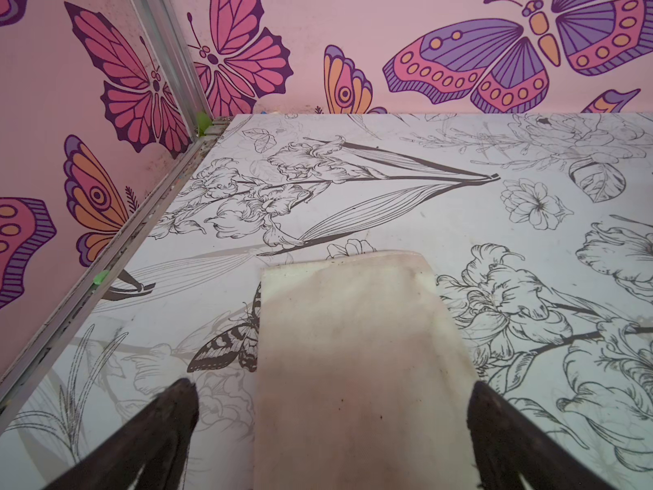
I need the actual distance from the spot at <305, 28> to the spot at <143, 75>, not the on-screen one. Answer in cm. 21.6cm
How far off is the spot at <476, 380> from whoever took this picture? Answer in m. 0.152m
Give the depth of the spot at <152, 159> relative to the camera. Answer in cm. 37.7cm
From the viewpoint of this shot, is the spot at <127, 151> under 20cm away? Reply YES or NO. NO
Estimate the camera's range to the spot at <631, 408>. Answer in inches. 5.8in
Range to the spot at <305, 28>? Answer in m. 0.349m
